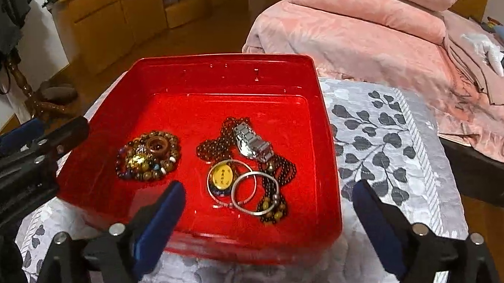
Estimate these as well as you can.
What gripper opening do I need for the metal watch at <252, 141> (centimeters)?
About 2.7 centimeters.
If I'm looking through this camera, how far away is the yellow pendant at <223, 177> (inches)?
Maybe 8.8 inches.
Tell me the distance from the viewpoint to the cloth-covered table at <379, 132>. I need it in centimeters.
Looks like 27.6 centimeters.
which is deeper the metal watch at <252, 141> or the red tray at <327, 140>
The metal watch.
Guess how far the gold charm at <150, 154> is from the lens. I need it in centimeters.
It's 22.9 centimeters away.
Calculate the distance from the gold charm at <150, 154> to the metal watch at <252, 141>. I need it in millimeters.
Estimated: 117 millimeters.
